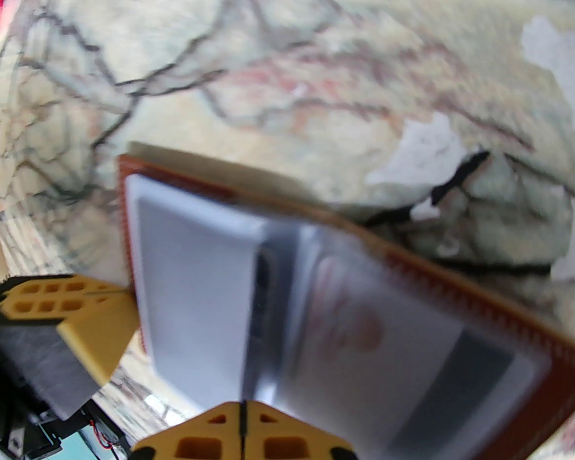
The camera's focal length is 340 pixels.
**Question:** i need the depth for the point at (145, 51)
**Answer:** I'd say 9.3cm.

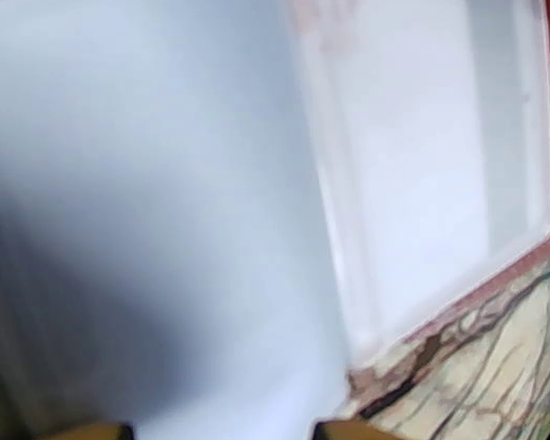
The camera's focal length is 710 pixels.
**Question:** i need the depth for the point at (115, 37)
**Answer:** I'd say 7.4cm.

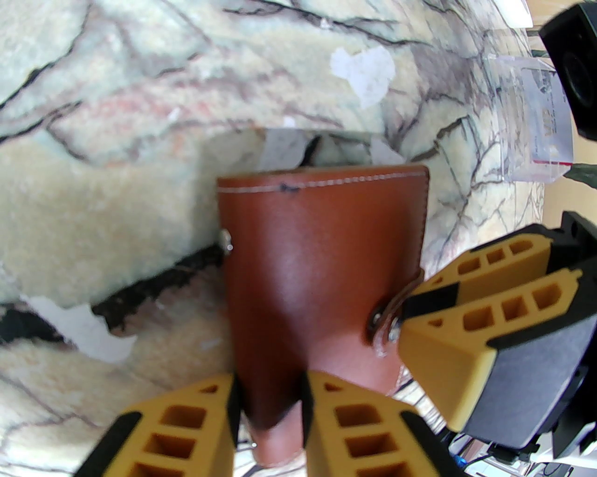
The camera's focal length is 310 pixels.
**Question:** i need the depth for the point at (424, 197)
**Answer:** I'd say 10.0cm.

